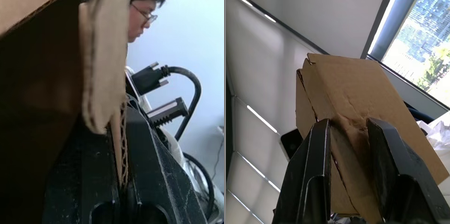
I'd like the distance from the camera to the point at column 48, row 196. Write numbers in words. six centimetres
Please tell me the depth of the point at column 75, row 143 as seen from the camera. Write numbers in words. seven centimetres
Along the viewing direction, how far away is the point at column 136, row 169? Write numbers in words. seven centimetres
